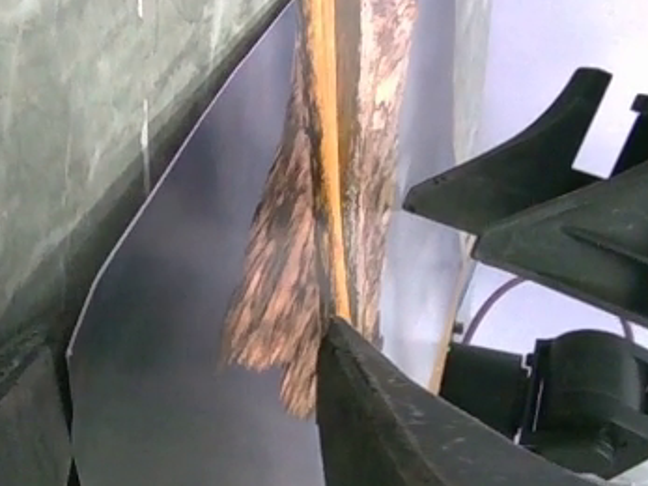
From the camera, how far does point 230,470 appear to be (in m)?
0.23

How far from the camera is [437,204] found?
41.5cm

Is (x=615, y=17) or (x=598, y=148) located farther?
(x=615, y=17)

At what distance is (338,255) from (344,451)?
0.20 m

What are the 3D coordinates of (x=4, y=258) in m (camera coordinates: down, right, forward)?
(0.003, -0.053, 0.128)

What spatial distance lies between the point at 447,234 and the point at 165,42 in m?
0.37

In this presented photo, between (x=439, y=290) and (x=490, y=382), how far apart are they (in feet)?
0.28

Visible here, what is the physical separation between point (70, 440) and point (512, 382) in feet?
1.47

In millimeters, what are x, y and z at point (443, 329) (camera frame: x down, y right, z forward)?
(57, 77, 546)

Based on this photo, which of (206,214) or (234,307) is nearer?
(206,214)

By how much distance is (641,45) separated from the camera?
28.99 inches

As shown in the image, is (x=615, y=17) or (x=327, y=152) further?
(x=615, y=17)

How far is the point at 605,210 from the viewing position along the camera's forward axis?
328 millimetres

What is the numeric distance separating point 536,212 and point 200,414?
0.17 metres

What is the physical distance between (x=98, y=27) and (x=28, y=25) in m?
0.02

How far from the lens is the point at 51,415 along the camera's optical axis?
119mm

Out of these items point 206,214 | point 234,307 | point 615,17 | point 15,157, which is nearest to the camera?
point 15,157

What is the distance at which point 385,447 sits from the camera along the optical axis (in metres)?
0.09

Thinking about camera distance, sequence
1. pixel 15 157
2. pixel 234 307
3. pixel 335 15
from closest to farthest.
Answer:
pixel 15 157, pixel 234 307, pixel 335 15

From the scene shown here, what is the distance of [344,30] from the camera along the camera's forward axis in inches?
10.99

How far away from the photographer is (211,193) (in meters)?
0.20

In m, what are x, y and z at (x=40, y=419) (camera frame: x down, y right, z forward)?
(0.026, -0.041, 0.113)

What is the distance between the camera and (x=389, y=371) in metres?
0.12
